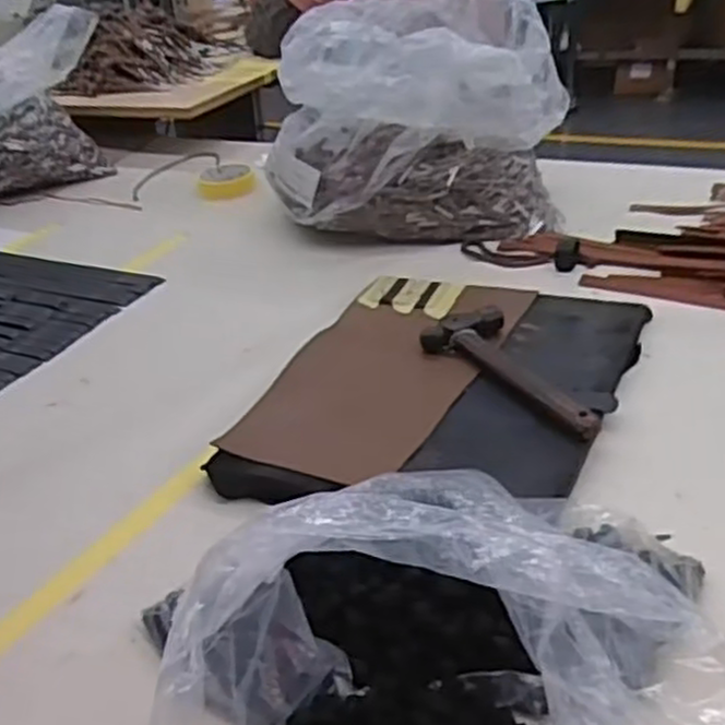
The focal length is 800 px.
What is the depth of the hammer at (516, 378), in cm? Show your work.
Edges: (422, 330), (600, 431)
Physical span across the line of sight ≈ 16.8 cm
Span in pixels = √((600 - 422)² + (431 - 330)²) = 205 px
Distance = focal length · physical span / span in pixels = 800 · 16.8 / 205 = 65.6 cm
